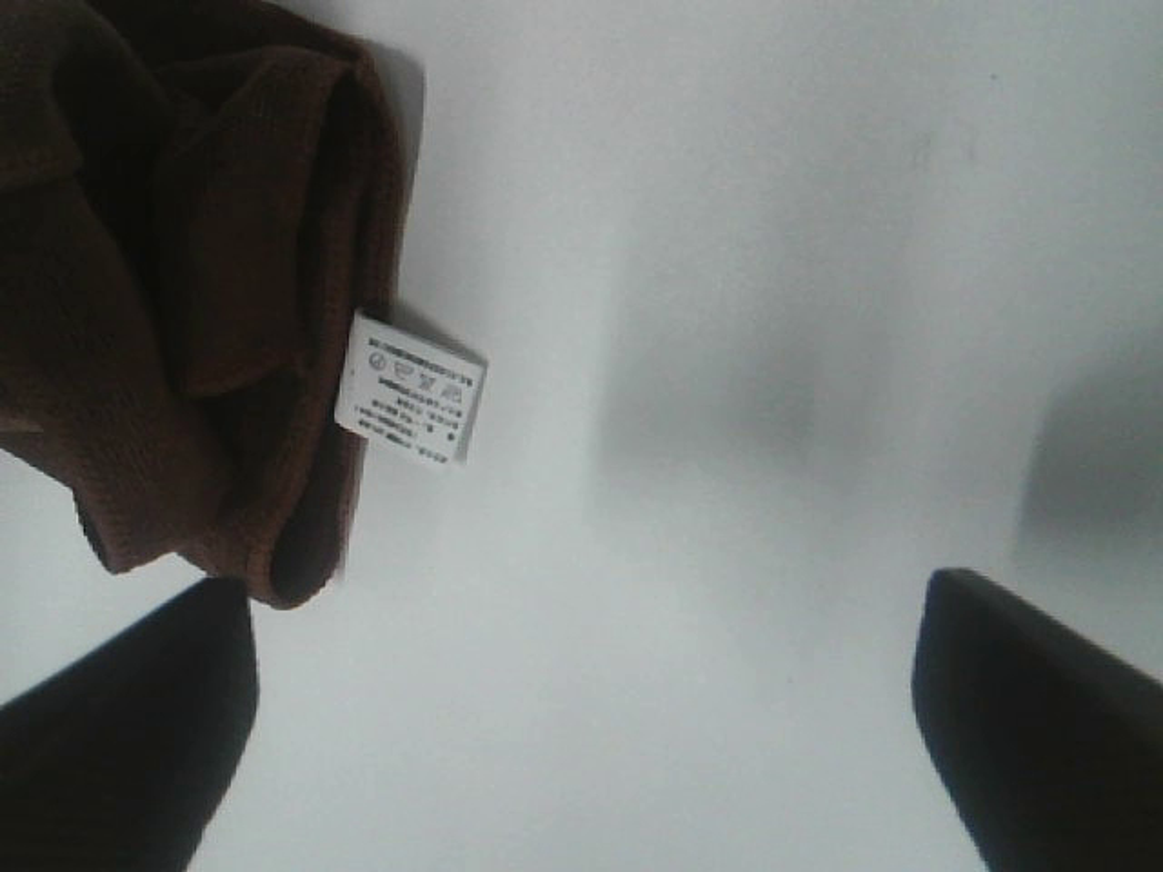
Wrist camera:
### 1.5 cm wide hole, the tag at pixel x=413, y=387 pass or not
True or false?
False.

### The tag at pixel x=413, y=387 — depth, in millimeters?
188 mm.

